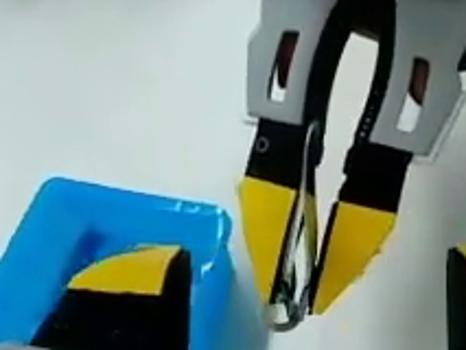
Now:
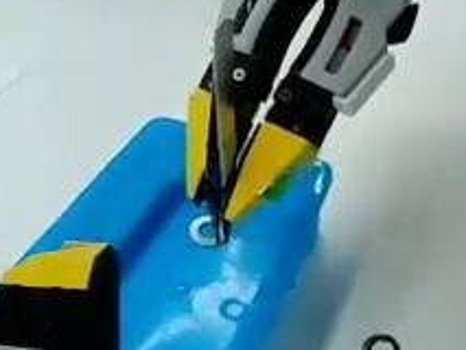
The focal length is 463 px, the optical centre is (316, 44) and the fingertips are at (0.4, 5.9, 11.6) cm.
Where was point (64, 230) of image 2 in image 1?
out of view
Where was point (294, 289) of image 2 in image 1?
[221, 344]
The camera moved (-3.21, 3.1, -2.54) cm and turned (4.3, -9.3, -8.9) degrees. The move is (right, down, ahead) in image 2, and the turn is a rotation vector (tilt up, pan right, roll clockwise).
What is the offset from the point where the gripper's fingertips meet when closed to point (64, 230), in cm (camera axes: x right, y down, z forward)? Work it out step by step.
Same point in image 1: out of view, so can't triangulate
Estimated depth ≈ 20.4 cm
Right of the camera ≈ -13.3 cm
Down from the camera ≈ 9.8 cm
From the fingertips = (right, down, depth) - fingertips = (-13.3, 9.8, 20.4) - (0.4, 5.9, 11.6) = (-13.7, 3.9, 8.8) cm
Between the fingers? no
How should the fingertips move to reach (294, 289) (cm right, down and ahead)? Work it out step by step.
Same point in image 1: (221, 344)
Lens distortion: too large to triangulate
Estimated depth ≈ 23.3 cm
Right of the camera ≈ -1.2 cm
Down from the camera ≈ 13.7 cm
From the fingertips = (right, down, depth) - fingertips = (-1.2, 13.7, 23.3) - (0.4, 5.9, 11.6) = (-1.6, 7.8, 11.7) cm
Between the fingers? no
